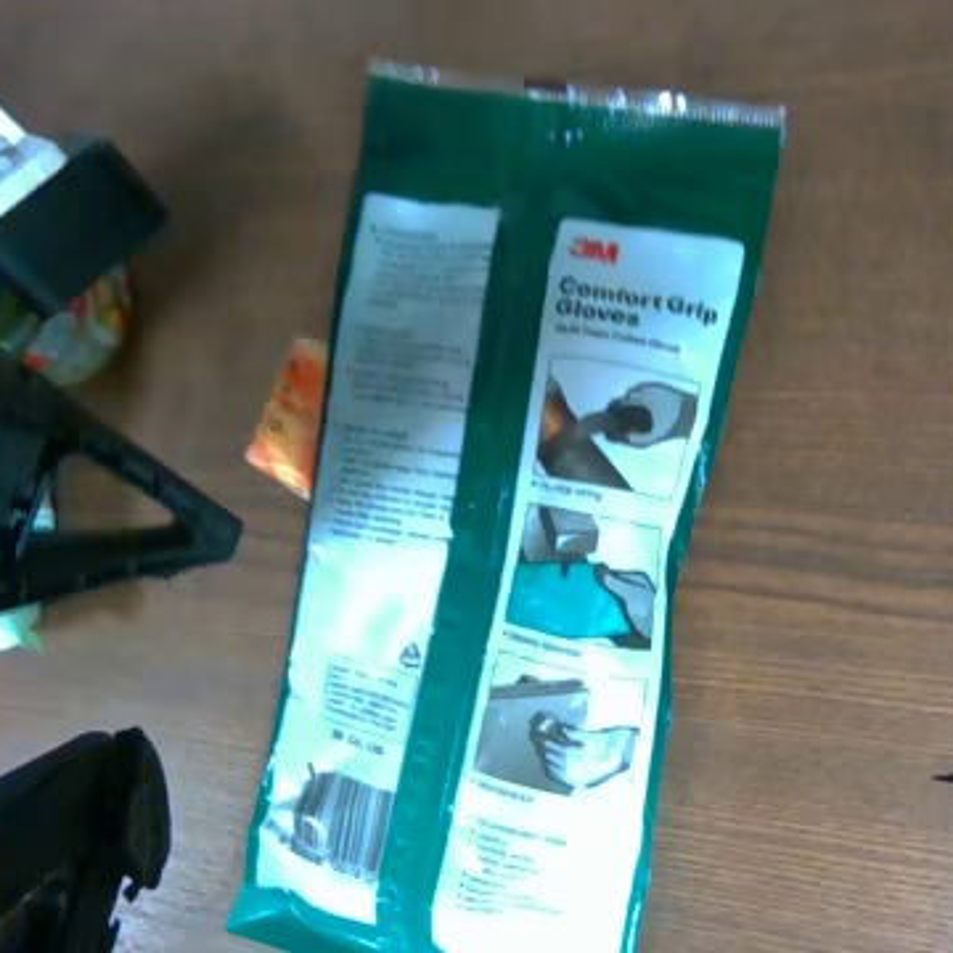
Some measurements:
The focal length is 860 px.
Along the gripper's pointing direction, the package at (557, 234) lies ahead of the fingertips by 22 cm.
